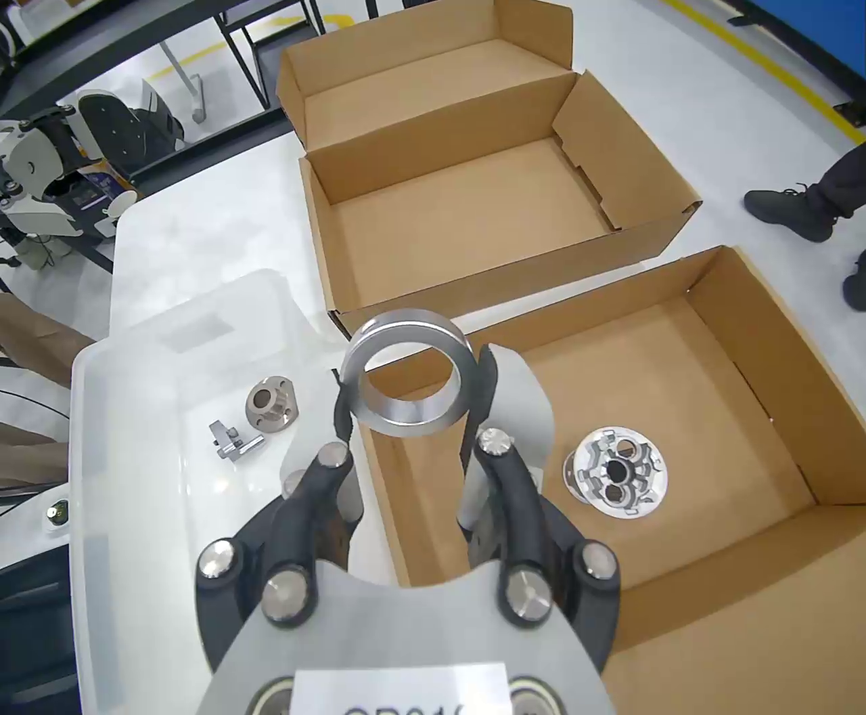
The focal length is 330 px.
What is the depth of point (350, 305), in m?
0.315
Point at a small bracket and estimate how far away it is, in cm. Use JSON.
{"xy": [230, 443], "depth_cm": 29.4}
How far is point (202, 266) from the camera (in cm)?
40.3
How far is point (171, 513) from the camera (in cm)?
29.2
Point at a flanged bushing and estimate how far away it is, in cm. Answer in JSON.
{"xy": [270, 404], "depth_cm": 30.1}
